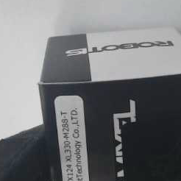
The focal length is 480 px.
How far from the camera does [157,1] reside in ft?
0.587

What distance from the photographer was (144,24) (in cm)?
18.2

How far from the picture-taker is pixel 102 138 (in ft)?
0.458

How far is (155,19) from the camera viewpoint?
0.181 m

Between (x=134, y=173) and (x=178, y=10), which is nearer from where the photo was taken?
(x=134, y=173)

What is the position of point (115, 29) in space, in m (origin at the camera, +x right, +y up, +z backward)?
(0.009, 0.023, -0.184)

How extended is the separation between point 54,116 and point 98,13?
5.8cm

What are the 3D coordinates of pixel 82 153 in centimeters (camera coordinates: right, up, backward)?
(-0.2, -1.9, -14.2)

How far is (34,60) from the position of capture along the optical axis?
18.8 cm

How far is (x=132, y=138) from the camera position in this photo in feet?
0.458

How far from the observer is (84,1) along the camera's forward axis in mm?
179

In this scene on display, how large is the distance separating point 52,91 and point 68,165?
24mm

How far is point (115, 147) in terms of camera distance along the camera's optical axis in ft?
0.462

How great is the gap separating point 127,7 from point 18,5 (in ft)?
0.132

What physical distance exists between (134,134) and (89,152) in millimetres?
14

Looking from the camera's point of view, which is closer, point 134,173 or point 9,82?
point 134,173

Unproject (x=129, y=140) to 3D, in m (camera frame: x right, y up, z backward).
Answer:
(0.012, -0.015, -0.140)

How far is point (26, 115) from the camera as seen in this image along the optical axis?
19.7 cm

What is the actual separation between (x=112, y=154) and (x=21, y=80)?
65mm
